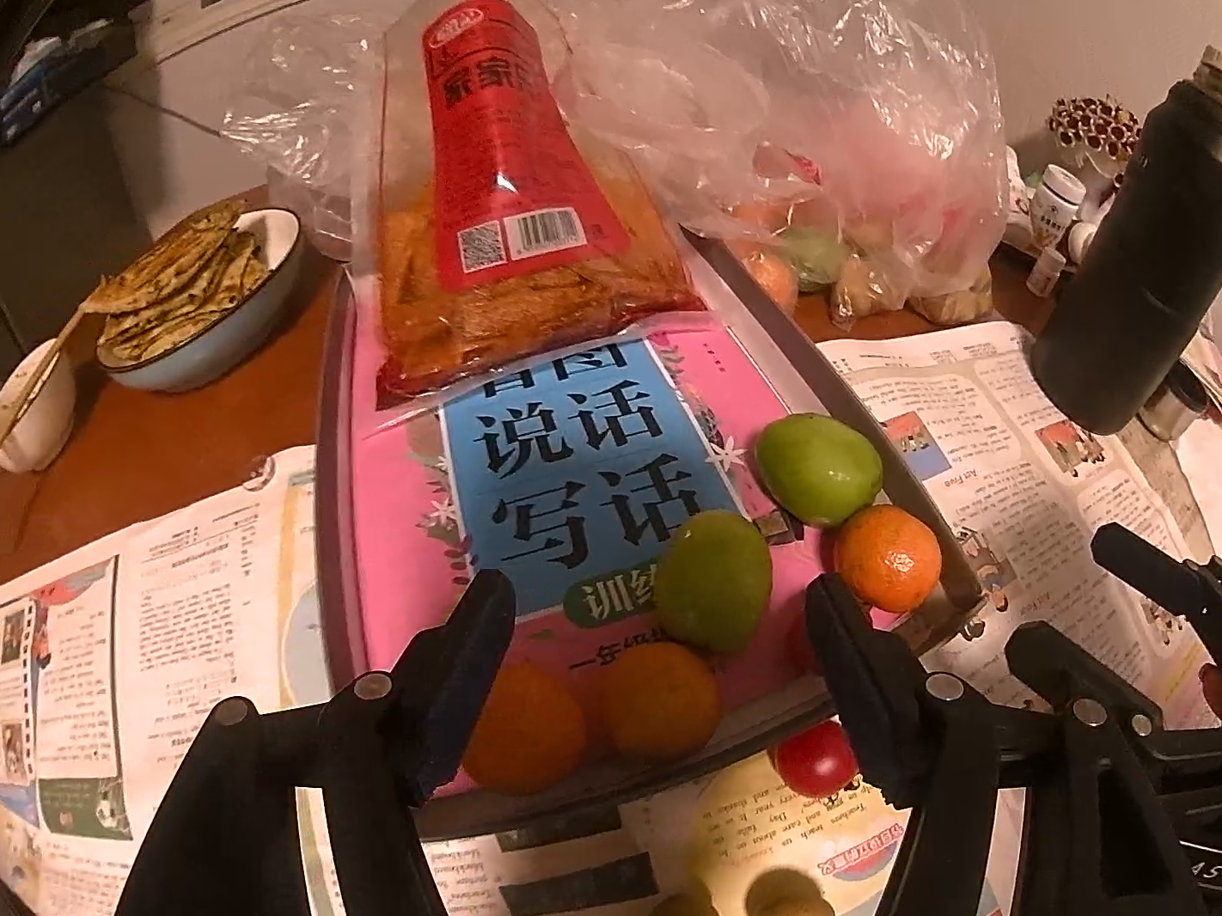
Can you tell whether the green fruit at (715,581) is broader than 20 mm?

yes

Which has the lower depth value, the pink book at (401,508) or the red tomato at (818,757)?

red tomato

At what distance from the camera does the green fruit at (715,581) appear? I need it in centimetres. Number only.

16.1

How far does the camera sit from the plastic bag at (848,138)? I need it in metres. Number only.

0.237

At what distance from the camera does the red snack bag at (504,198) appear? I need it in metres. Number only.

0.218

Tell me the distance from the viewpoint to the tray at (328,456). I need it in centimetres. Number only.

19.1

